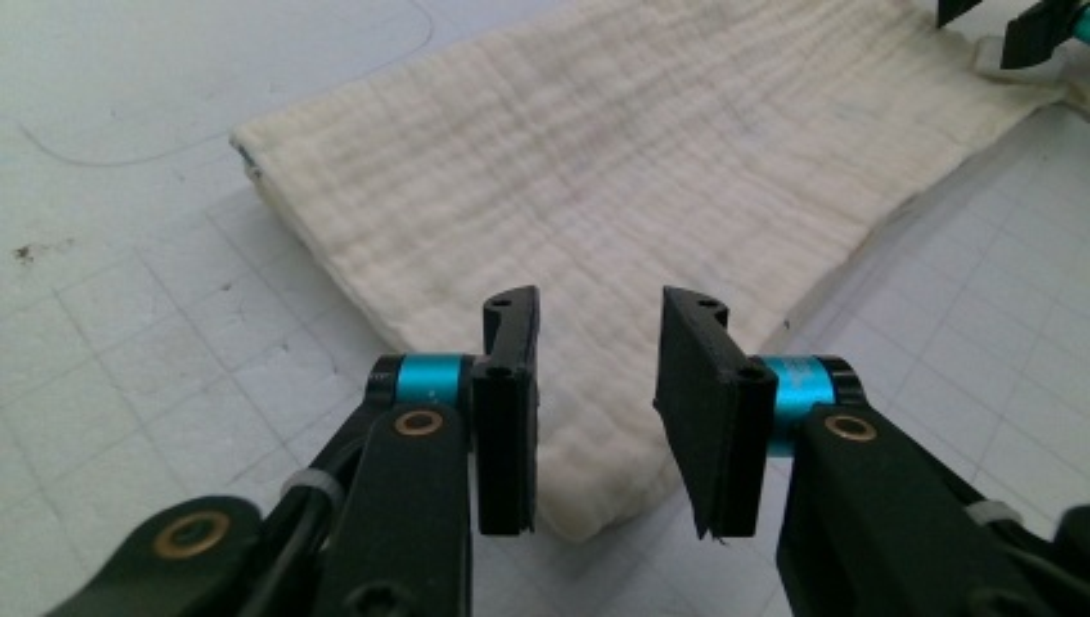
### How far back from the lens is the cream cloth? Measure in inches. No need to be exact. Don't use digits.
Seven inches.

